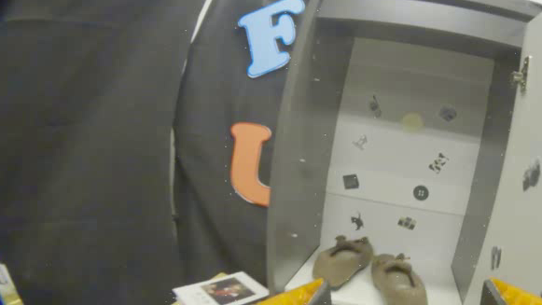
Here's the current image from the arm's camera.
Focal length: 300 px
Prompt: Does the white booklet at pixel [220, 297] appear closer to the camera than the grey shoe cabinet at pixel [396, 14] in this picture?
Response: no

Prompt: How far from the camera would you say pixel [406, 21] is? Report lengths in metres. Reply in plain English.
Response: Pixel [406, 21] sits 0.425m from the camera.

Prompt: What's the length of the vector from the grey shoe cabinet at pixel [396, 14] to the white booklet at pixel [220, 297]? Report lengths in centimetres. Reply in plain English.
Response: A straight line from the grey shoe cabinet at pixel [396, 14] to the white booklet at pixel [220, 297] would be 88.6cm long.

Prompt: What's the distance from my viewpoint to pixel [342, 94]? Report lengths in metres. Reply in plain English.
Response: In camera coordinates, pixel [342, 94] has a depth of 0.703m.

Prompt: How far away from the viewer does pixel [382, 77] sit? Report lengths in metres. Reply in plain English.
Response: Pixel [382, 77] is at a depth of 0.662m.

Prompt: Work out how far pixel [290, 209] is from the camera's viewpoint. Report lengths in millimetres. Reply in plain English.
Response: The distance from the camera to pixel [290, 209] is 539mm.

